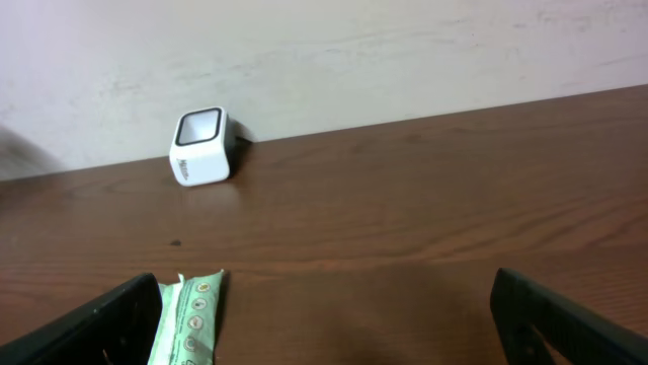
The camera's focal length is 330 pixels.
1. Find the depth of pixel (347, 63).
~548 mm
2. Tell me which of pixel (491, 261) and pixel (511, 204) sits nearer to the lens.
Pixel (491, 261)
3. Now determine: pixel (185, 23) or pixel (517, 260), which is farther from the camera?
Pixel (185, 23)
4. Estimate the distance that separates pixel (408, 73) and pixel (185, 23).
~374 mm
